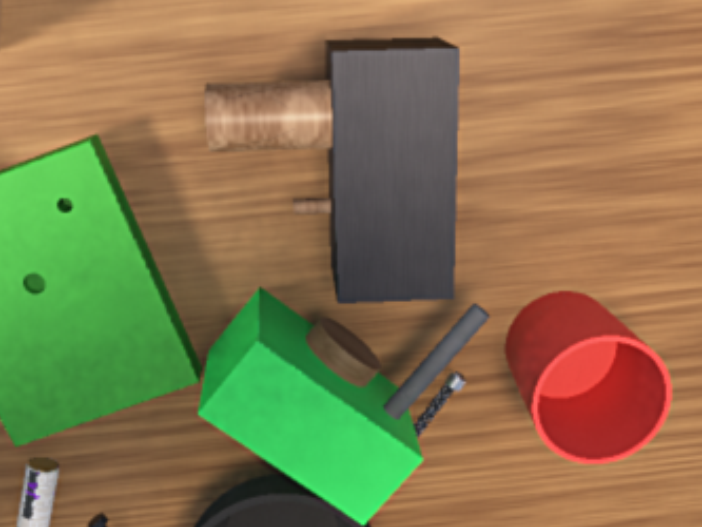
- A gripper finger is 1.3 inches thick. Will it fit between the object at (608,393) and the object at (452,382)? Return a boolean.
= false
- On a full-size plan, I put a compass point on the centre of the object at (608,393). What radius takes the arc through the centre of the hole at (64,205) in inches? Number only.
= 8.8
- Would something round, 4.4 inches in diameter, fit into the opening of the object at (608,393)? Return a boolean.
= false
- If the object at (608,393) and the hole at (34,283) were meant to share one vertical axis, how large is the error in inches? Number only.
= 9.1
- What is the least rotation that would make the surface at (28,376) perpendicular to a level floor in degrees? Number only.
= 90
